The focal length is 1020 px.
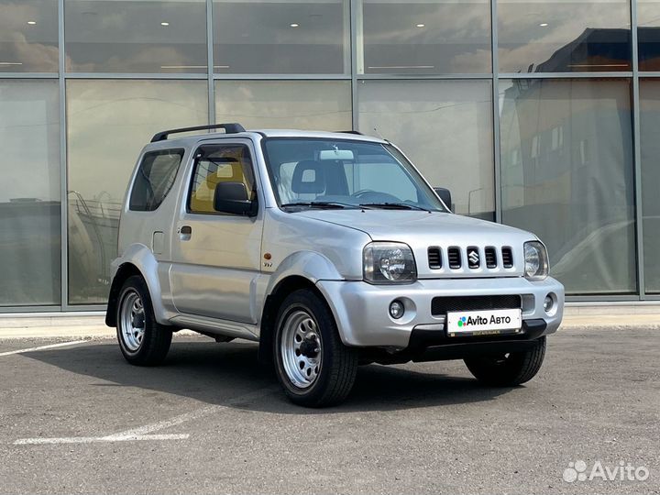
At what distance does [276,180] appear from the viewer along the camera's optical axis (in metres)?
7.32

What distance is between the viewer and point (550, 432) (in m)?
5.75

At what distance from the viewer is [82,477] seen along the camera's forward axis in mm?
4809

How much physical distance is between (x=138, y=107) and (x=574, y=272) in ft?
19.6

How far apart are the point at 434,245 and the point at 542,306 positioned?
0.90 metres

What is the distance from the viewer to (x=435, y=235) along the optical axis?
6.50 meters

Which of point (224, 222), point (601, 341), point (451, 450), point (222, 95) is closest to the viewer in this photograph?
point (451, 450)

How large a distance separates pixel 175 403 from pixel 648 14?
30.1 ft

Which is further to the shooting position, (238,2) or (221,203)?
(238,2)

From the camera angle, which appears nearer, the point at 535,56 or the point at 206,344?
the point at 206,344

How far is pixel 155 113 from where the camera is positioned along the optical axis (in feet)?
41.7

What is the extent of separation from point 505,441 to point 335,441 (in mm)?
925

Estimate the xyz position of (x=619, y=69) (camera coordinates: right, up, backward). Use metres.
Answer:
(3.75, 2.31, -13.16)

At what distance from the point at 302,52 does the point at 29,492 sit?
361 inches

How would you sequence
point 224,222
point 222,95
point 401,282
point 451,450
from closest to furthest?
point 451,450 < point 401,282 < point 224,222 < point 222,95

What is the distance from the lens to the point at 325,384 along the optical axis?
634cm

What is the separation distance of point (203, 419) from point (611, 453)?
2.45m

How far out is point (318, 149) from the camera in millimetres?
7680

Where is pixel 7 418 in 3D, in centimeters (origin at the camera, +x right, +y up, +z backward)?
(-201, -106, -632)

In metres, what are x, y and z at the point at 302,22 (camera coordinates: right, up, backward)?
(-0.36, 2.87, -12.97)

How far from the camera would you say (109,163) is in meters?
12.6

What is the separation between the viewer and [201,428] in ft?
19.5

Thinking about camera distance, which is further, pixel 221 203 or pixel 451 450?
pixel 221 203
